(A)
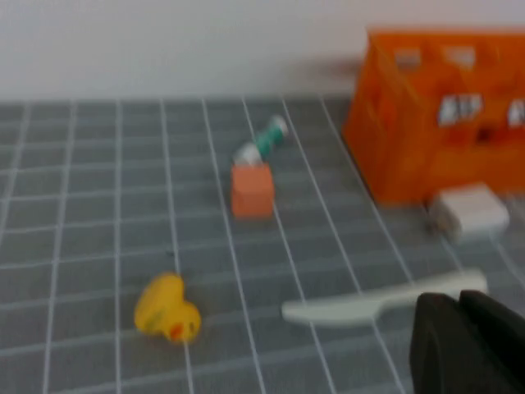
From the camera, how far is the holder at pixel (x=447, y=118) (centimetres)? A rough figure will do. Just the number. 43
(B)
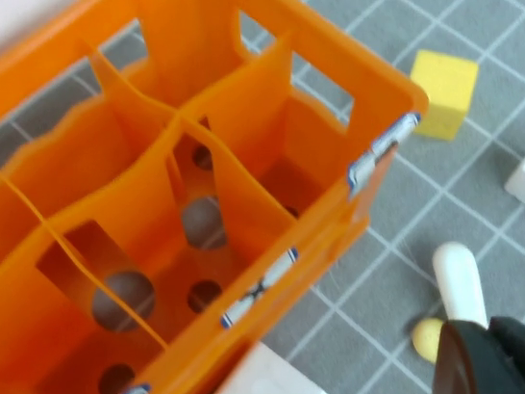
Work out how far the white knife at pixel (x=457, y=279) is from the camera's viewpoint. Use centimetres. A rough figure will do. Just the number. 33
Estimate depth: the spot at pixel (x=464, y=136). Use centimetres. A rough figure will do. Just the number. 39
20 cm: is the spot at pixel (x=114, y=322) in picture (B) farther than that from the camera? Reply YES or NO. YES
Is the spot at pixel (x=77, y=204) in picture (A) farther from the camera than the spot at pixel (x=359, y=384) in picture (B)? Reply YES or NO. YES
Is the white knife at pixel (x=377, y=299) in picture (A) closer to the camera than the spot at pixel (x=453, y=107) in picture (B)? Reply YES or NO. NO
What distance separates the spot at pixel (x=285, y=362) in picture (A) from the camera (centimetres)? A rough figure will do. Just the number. 38
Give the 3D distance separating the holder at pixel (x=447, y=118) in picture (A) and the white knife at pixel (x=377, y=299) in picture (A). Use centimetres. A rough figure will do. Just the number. 17
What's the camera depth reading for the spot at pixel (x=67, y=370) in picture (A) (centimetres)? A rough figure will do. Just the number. 36
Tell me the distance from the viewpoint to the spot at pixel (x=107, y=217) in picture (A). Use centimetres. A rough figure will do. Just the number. 47
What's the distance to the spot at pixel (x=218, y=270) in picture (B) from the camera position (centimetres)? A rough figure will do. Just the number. 35
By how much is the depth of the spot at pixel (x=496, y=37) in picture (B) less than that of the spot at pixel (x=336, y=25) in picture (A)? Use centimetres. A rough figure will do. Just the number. 16
